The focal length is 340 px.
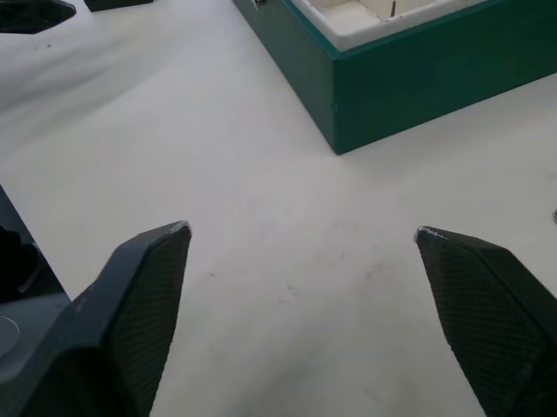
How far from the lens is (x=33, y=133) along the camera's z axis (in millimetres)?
230

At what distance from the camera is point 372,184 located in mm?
166

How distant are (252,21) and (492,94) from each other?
17.1cm

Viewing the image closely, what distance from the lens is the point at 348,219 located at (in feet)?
0.514

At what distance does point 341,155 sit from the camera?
180 millimetres

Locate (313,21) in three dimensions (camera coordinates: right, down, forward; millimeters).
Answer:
(16, -86, 156)

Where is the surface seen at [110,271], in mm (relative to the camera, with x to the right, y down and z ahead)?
(-33, 12, 66)

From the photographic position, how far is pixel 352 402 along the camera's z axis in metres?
0.109

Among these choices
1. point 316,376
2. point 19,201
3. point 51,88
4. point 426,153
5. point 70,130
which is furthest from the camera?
point 51,88

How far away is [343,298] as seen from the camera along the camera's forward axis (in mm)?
134

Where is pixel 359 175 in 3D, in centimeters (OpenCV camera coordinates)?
(4.0, -1.6, 17.1)

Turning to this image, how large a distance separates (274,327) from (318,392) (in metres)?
0.028

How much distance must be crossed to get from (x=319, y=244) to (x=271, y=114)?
0.307ft

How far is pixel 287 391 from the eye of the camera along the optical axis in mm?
116

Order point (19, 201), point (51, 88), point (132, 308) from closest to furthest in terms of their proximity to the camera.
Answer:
point (132, 308)
point (19, 201)
point (51, 88)

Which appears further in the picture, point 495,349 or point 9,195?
point 9,195

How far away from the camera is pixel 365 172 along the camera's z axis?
171 mm

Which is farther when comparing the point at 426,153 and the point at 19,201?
the point at 19,201

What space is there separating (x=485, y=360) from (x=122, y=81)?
269mm

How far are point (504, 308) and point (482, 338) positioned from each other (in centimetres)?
1.1

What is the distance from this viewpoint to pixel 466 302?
7.7 cm

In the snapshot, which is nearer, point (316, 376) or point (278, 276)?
point (316, 376)
